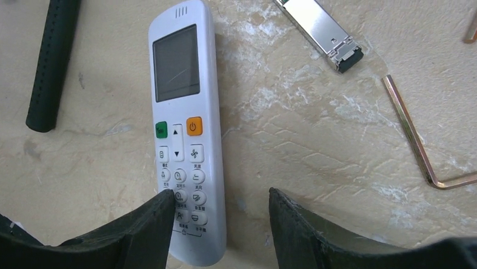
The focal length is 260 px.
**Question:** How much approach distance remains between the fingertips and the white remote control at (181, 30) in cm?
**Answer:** 6.1 cm

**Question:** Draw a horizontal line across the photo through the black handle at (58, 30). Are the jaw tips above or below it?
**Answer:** below

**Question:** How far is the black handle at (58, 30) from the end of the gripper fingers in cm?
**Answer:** 16.4 cm

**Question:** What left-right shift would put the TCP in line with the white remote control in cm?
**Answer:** 2.1 cm left

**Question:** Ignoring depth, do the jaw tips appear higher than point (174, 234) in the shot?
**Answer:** yes

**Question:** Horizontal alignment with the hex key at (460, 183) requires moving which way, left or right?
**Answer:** right

